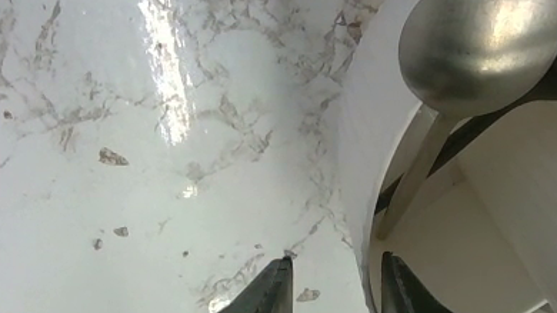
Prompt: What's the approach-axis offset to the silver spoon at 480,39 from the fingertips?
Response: 0.009 meters forward.

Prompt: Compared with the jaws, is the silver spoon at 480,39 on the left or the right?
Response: Hmm, right.

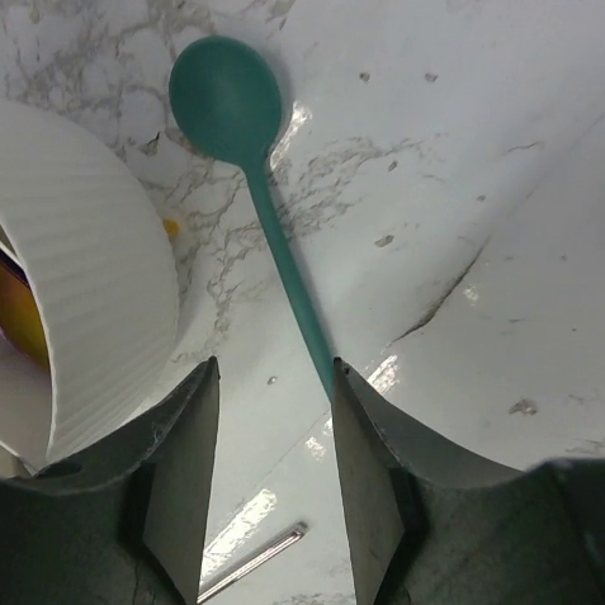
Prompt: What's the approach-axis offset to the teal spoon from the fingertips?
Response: 0.096 meters forward.

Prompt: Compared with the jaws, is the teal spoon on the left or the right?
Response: Hmm, left.

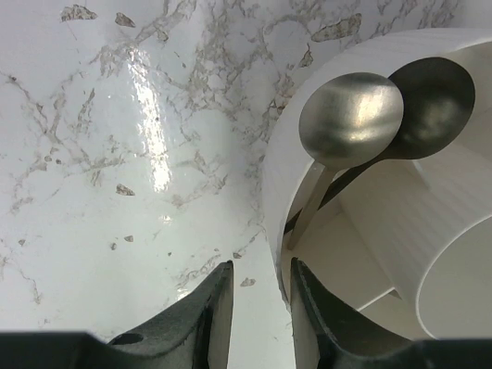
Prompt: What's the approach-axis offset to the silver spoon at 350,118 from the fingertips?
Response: 0.008 meters forward.

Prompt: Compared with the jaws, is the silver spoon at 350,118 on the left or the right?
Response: Hmm, right.

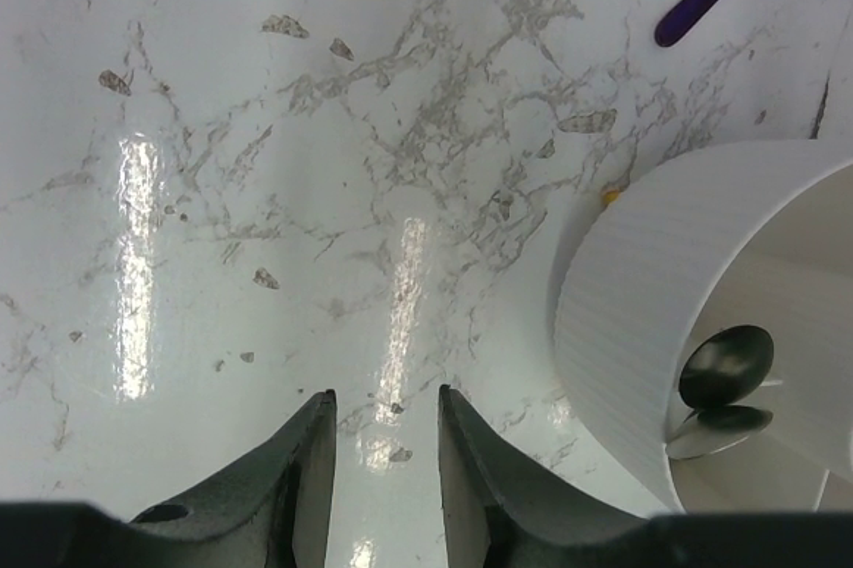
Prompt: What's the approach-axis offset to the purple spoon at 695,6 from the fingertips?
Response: 0.169 meters forward.

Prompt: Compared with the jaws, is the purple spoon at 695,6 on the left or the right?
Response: Hmm, right.

